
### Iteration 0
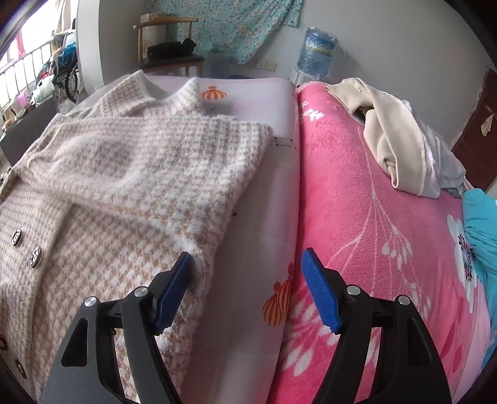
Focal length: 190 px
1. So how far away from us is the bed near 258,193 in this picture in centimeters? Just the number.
19.4
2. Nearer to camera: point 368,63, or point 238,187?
point 238,187
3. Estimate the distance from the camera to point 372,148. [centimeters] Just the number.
25.8

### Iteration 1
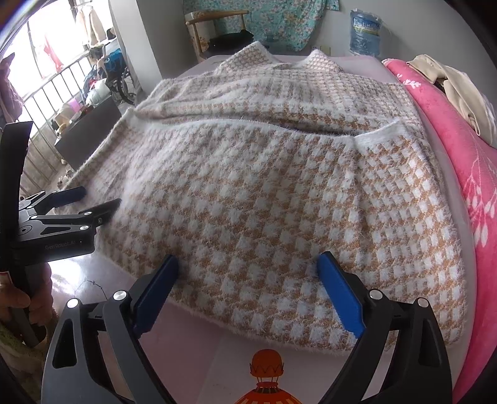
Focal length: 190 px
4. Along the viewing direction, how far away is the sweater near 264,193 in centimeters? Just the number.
12.6
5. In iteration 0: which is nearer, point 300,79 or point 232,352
point 232,352

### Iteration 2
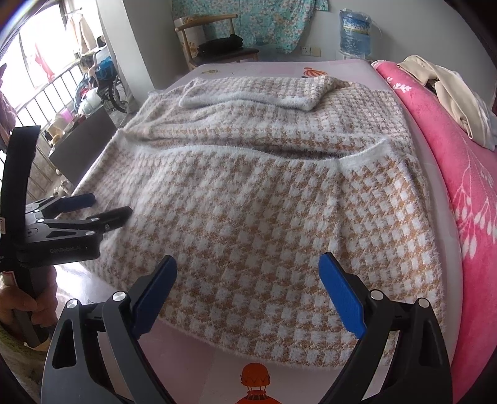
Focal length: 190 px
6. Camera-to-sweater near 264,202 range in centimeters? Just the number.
14.8
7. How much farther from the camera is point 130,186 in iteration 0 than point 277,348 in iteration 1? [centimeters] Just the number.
6.2
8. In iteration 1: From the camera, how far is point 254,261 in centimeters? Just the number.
10.8
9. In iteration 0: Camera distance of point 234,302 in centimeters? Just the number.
13.4
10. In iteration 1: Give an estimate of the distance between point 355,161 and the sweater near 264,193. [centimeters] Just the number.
8.8
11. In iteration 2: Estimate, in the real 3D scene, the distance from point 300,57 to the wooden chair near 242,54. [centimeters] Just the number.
73.4
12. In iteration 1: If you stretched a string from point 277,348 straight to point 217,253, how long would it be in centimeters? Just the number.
7.4
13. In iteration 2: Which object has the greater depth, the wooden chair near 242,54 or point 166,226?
wooden chair near 242,54
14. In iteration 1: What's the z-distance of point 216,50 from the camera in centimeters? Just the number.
91.0
